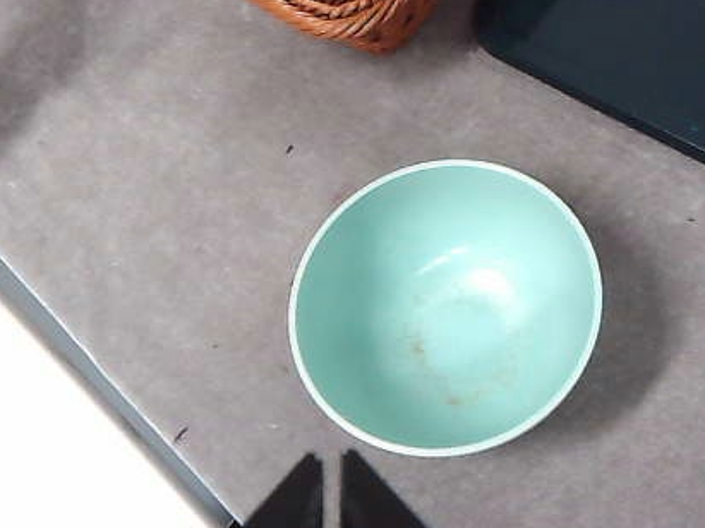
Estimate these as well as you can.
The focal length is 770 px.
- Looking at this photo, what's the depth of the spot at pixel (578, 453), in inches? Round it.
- about 12 in
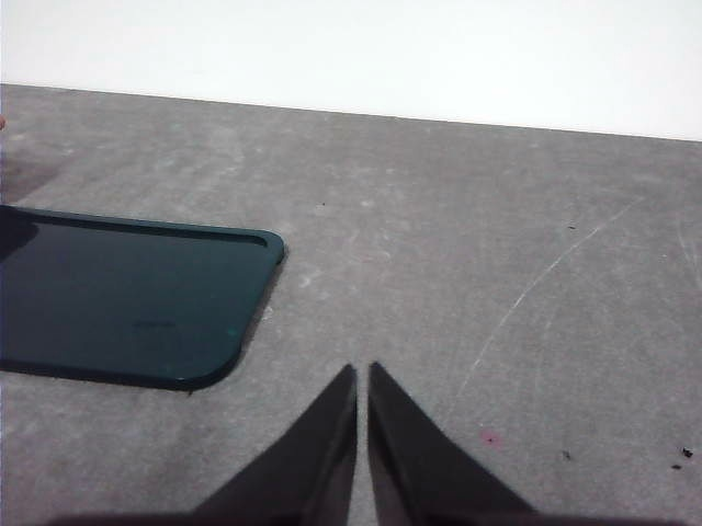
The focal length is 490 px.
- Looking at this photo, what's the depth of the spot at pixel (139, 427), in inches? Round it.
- about 10 in
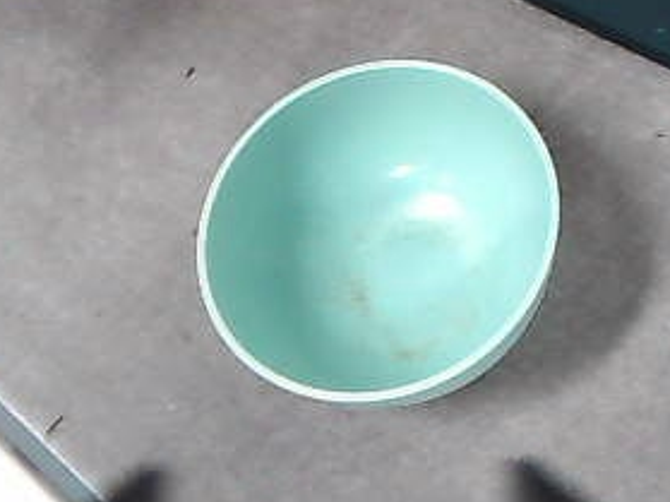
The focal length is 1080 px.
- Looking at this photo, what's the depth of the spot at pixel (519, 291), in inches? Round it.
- about 14 in
